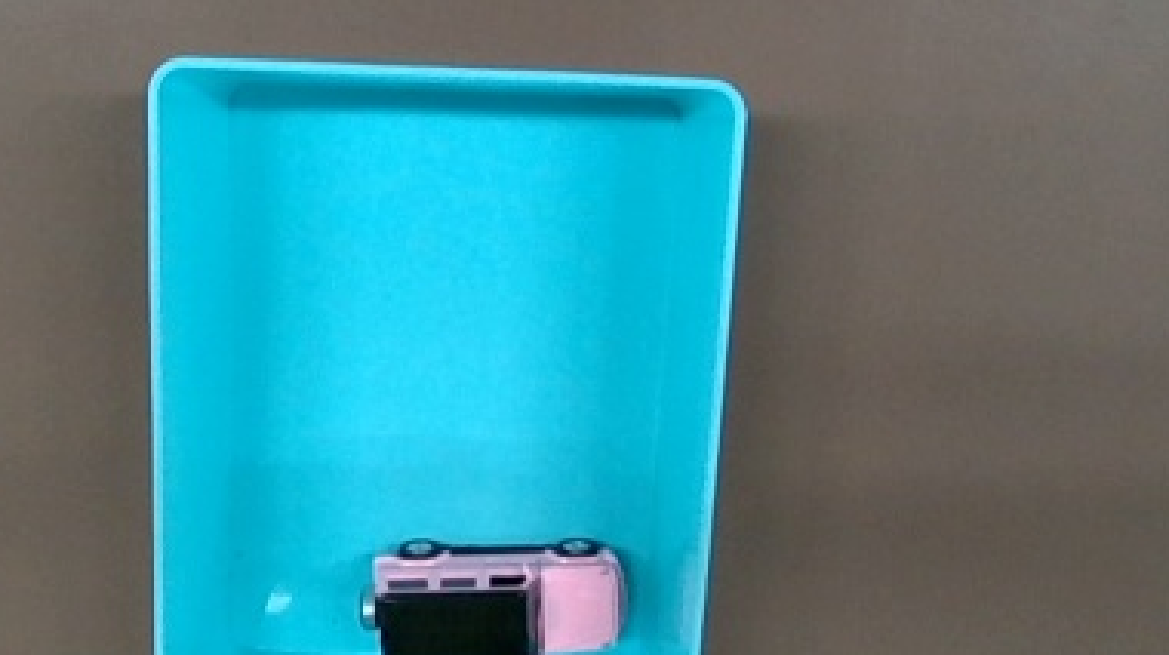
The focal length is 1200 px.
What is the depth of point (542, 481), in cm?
59.0
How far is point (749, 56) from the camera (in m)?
0.554
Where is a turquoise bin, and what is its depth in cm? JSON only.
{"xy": [438, 287], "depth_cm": 57.7}
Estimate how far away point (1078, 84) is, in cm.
54.9
